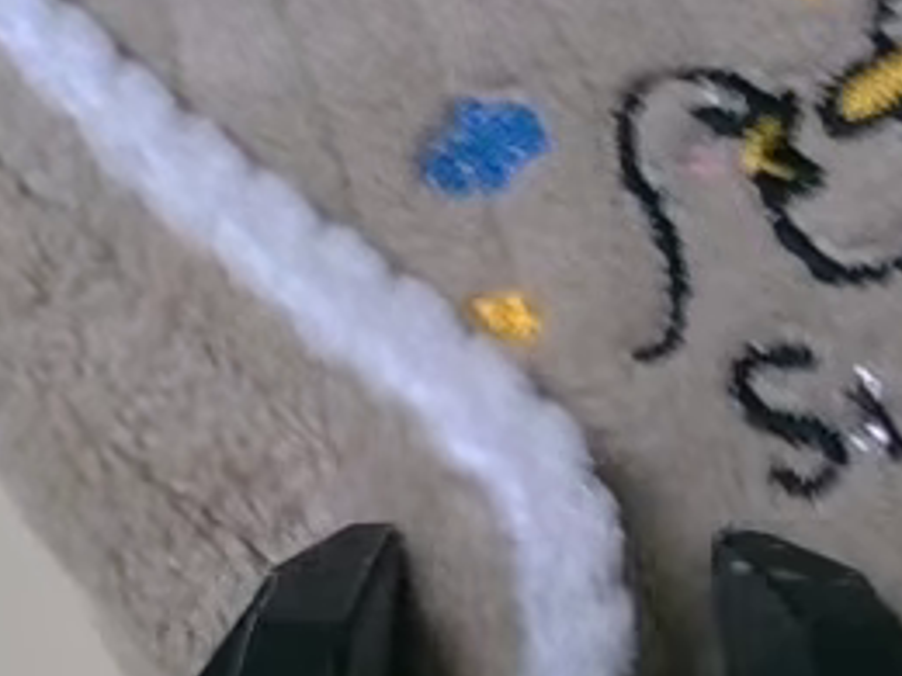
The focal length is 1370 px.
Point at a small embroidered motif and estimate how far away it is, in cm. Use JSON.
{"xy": [477, 154], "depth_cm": 12.5}
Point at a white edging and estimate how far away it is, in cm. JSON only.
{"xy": [369, 317], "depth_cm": 12.4}
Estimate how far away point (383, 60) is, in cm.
12.9
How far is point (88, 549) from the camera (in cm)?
13.1
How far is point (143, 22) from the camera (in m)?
0.14
